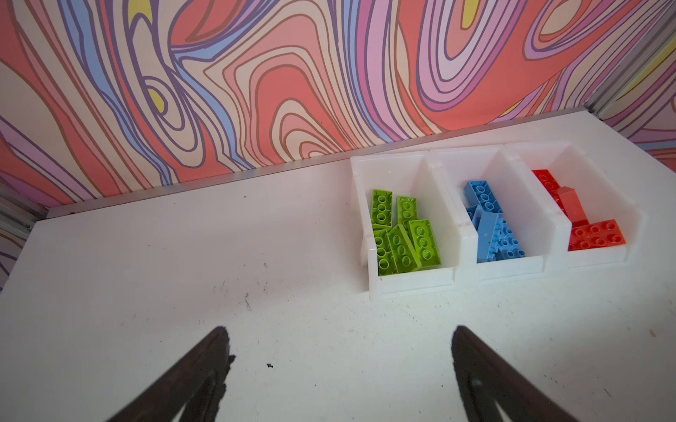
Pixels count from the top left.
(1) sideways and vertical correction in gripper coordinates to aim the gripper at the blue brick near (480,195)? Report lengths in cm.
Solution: 23.4 cm right / 7.2 cm down
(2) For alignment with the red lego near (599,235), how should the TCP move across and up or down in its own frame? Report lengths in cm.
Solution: 35.8 cm right / 8.9 cm down
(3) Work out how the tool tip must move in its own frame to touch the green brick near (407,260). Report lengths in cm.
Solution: 9.4 cm right / 11.8 cm down / 19.6 cm forward
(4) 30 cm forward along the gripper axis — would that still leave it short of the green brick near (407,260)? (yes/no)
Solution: no
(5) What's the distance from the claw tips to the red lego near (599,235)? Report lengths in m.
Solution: 0.422 m
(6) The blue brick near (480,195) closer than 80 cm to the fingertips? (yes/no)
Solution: yes
